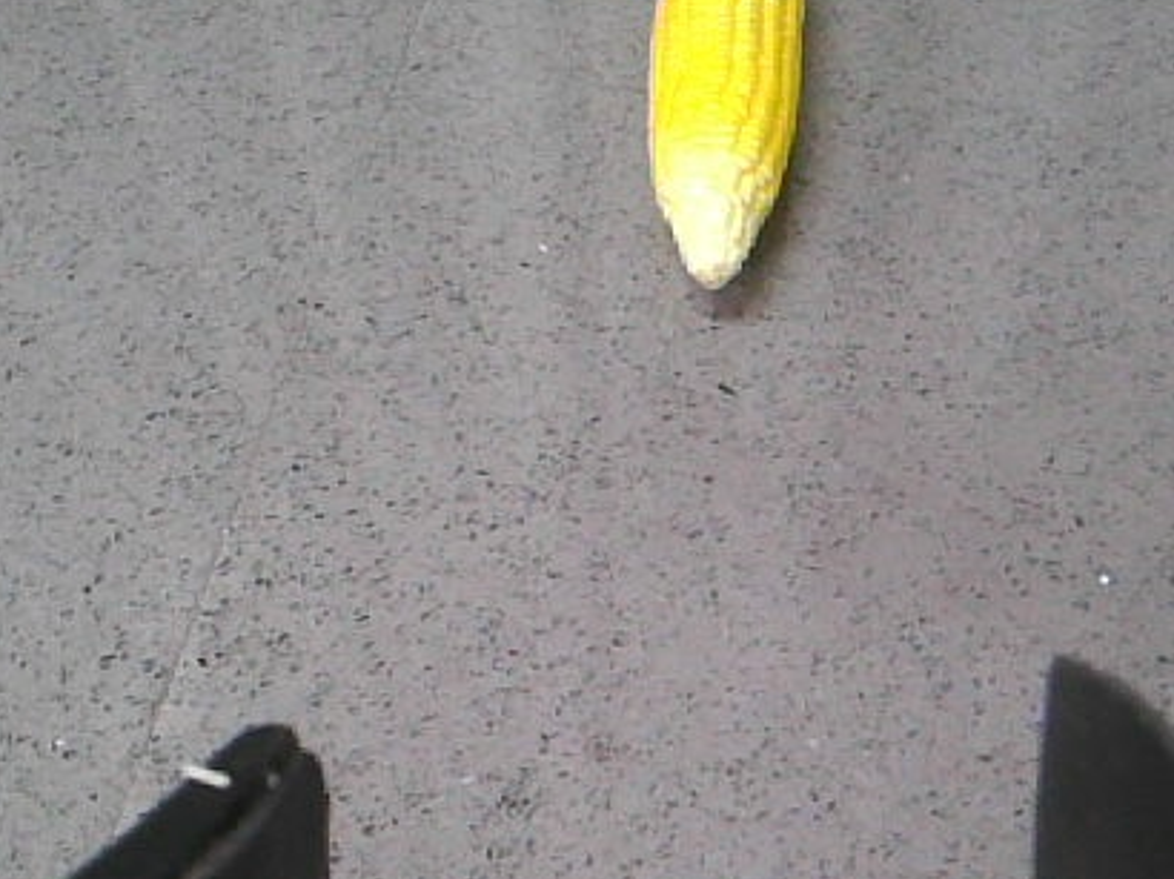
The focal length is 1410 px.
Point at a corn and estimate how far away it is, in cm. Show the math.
Position in the image: (728, 73)
Edges: (648, 84), (803, 84)
Apparent size = 803 - 648 = 155 px
Physical size ≈ 4.8 cm
Depth = focal length · physical size / apparent size = 1410 · 4.8 / 155 = 43.7 cm
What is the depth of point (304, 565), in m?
0.35
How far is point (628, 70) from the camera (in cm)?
49.7
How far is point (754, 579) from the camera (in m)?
0.35
